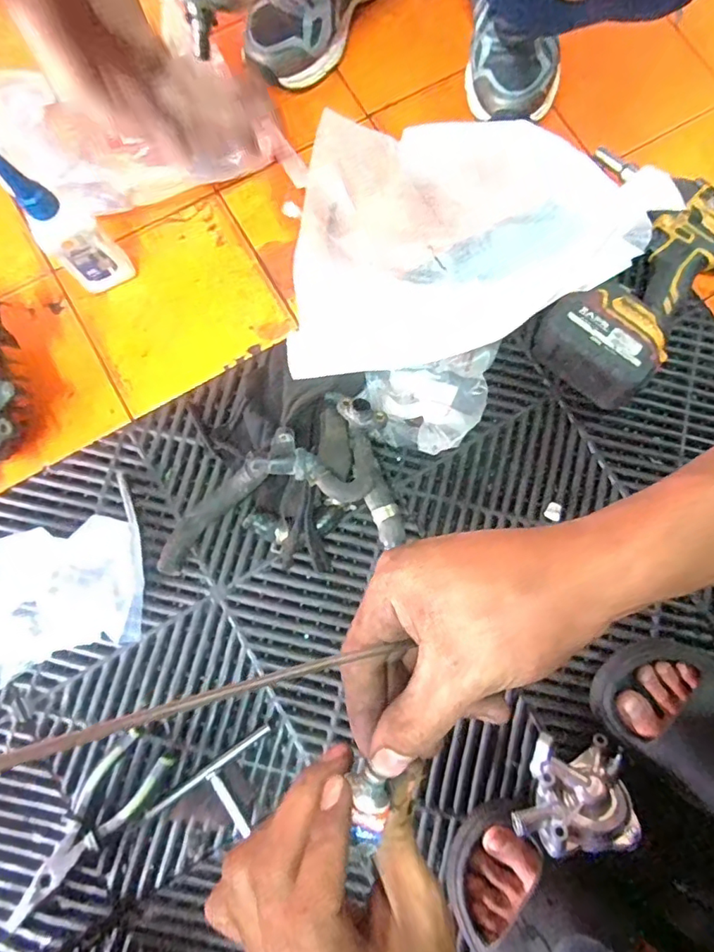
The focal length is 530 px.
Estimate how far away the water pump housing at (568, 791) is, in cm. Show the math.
Edge pixels: (511, 824), (640, 824)
Physical span parallel to the image plane ~ 11.3 cm
Span in pixels = 640 - 511 = 129 px
Distance = focal length * physical span / span in pixels = 530 * 11.3 / 129 = 46.4 cm
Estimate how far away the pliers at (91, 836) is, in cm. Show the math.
Edge pixels: (176, 755), (8, 932)
Physical span parallel to the image plane ~ 21.3 cm
Span in pixels = sqrt((176 - 8)**2 + (932 - 755)**2) = 244 px
Distance = focal length * physical span / span in pixels = 530 * 21.3 / 244 = 46.3 cm
